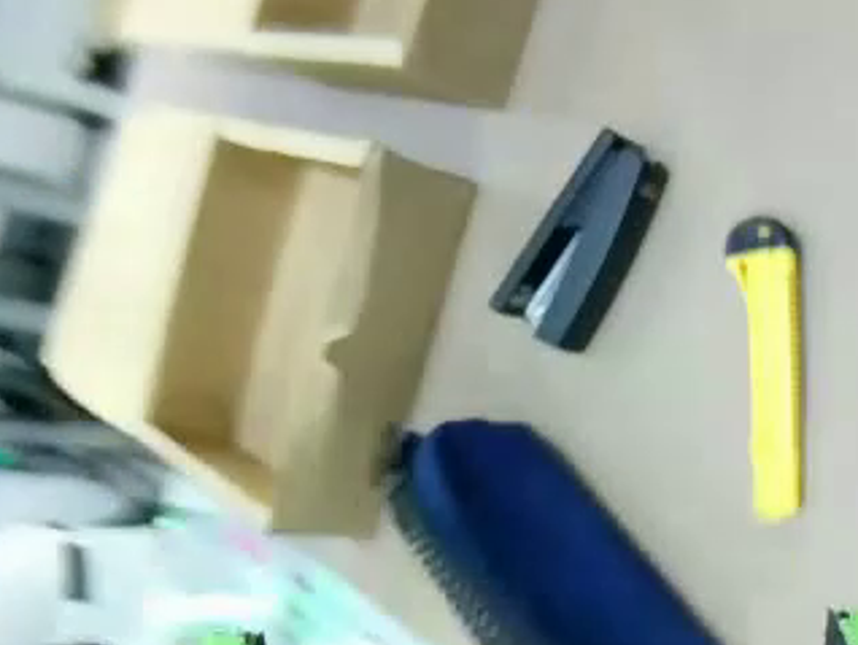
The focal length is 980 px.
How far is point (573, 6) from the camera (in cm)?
57.0
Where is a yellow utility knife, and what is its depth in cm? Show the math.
Pixel: (762, 244)
Edges: (758, 216), (792, 514)
Apparent span = √((792 - 758)² + (514 - 216)²) = 300 px
True span ≈ 14.3 cm
Distance = focal length × true span / apparent span = 980 × 14.3 / 300 = 46.7 cm
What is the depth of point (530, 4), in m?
0.588
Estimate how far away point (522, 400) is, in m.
0.566
